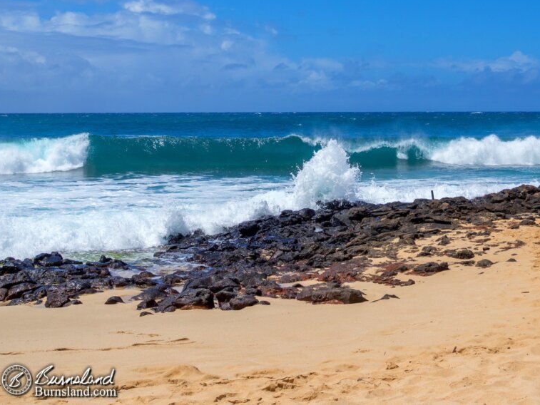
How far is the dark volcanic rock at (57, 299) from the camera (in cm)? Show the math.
Endpoints: (45, 300), (69, 300)
Physical span ≈ 28.2 cm
Apparent span = 69 - 45 = 24 px
Focal length ≈ 610 px
Distance = focal length × physical span / apparent span = 610 × 28.2 / 24 = 716.8 cm
